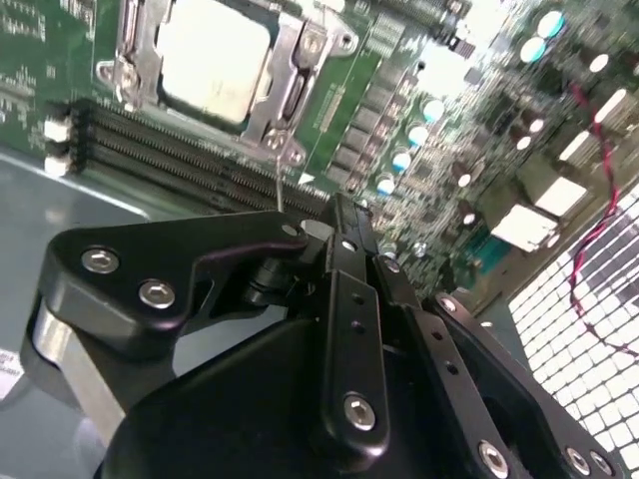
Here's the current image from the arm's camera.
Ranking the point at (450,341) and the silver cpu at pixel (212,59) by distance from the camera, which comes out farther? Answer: the silver cpu at pixel (212,59)
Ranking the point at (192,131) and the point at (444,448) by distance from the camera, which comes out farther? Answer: the point at (192,131)
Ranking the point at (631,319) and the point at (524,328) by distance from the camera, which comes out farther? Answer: the point at (524,328)
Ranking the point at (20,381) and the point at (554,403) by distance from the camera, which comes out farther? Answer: the point at (20,381)
